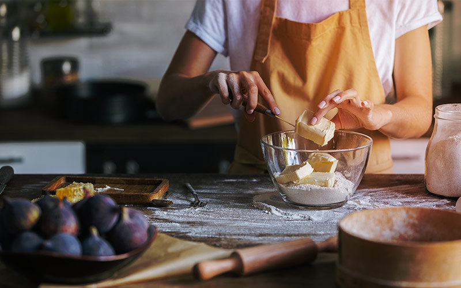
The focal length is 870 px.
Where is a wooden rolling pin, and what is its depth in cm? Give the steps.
Location: (265, 257)
Edges: (193, 271), (337, 243)
Size in the image = √((337 - 193)² + (271 - 243)²) = 147 px
Physical size ≈ 21.9 cm
Distance = focal length × physical size / size in the image = 870 × 21.9 / 147 = 129.6 cm
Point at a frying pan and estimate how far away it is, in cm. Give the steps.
Location: (104, 101)
Edges: (60, 100), (147, 101)
Size in the image = √((147 - 60)² + (101 - 100)²) = 87 px
Physical size ≈ 26.3 cm
Distance = focal length × physical size / size in the image = 870 × 26.3 / 87 = 263.0 cm
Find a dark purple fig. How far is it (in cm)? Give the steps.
Location: (127, 232)
Edges: (121, 253), (133, 209)
Size in the image = √((133 - 121)² + (253 - 209)²) = 46 px
Physical size ≈ 6.6 cm
Distance = focal length × physical size / size in the image = 870 × 6.6 / 46 = 124.8 cm
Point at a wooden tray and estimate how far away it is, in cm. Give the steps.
Location: (117, 188)
Edges: (42, 188), (166, 190)
Size in the image = √((166 - 42)² + (190 - 188)²) = 124 px
Physical size ≈ 23.6 cm
Distance = focal length × physical size / size in the image = 870 × 23.6 / 124 = 165.6 cm
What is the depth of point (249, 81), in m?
1.652
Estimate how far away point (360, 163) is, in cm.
158.8
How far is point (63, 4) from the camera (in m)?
2.966
